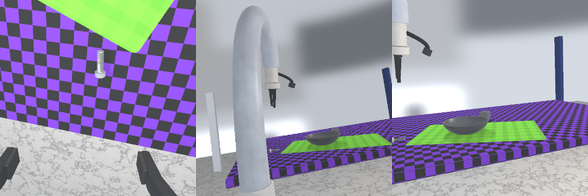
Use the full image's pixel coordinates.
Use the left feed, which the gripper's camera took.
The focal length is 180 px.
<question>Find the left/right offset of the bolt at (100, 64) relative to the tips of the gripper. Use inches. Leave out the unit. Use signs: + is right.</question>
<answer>0.8</answer>
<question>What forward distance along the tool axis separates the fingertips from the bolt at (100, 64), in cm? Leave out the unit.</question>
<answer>20.5</answer>
